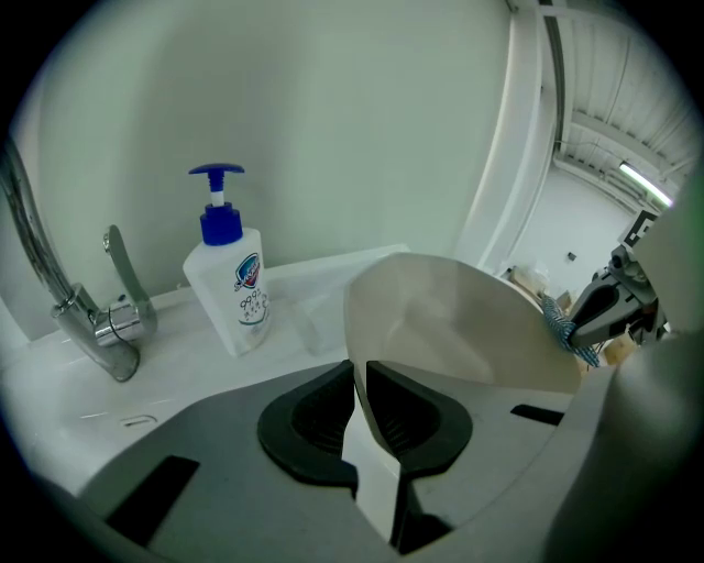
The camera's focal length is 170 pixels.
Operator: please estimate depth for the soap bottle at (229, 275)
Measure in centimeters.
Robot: The depth is 10.7 centimeters.
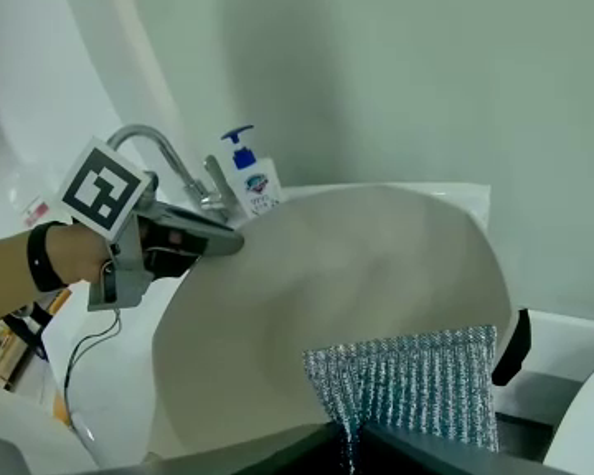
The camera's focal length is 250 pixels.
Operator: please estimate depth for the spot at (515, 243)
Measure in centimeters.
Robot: The depth is 37.2 centimeters.
